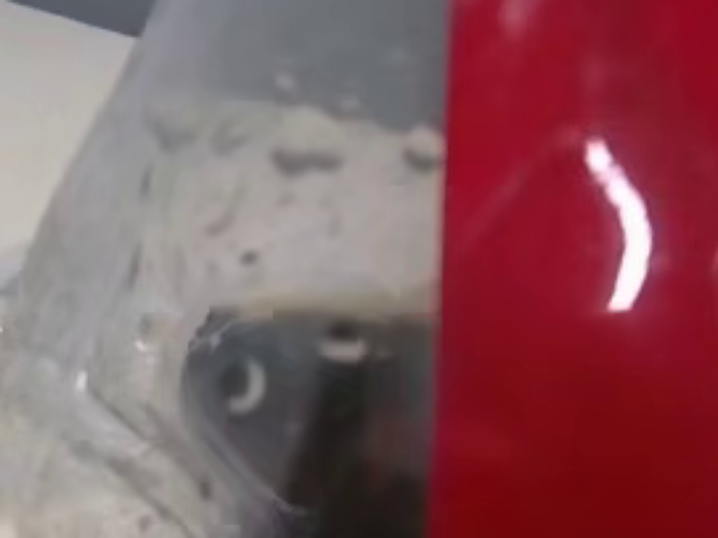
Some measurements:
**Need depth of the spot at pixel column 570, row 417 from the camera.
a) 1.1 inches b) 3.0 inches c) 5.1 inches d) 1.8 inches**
b

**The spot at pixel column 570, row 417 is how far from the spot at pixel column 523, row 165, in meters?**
0.020 meters

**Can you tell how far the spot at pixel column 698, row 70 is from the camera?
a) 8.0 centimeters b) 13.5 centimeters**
a

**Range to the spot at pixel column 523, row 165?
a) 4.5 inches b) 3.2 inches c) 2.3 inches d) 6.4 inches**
b

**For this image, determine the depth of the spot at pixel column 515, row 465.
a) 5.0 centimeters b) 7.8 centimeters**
b

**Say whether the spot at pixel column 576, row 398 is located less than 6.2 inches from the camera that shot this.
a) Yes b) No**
a

